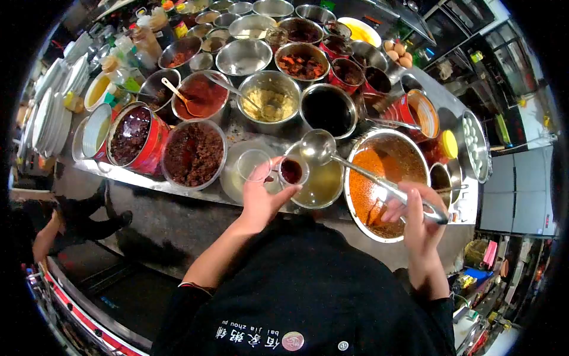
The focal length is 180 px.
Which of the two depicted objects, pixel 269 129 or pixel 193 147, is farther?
pixel 269 129

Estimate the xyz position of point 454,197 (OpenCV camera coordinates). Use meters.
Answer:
(0.818, 0.081, 0.595)

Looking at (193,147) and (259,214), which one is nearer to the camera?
(259,214)

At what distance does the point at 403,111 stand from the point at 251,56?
47.7 centimetres

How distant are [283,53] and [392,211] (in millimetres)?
516

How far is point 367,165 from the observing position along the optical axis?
0.499 metres

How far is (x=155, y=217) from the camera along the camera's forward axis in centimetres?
124.5

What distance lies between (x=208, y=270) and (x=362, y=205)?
0.425 metres

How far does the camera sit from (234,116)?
1.657ft

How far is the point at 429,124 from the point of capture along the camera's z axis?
0.449 meters

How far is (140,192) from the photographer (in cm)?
120.3

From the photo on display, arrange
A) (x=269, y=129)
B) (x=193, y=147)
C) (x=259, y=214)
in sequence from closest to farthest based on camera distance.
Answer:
(x=259, y=214) < (x=193, y=147) < (x=269, y=129)

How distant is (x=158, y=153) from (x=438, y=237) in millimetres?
561

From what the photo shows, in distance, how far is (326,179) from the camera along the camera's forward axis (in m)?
0.511

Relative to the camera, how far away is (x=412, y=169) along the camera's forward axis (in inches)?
18.76

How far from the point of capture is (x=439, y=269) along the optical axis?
0.188 metres

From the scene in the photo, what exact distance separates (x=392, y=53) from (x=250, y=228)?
770mm

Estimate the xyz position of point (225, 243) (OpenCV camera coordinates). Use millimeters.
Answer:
(-109, 113, 307)

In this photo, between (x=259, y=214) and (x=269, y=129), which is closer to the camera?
(x=259, y=214)

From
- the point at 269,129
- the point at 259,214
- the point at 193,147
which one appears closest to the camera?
the point at 259,214

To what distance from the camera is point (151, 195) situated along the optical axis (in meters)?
1.229

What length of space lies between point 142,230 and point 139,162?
1414mm

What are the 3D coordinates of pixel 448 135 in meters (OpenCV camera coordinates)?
(0.533, -0.149, 0.402)
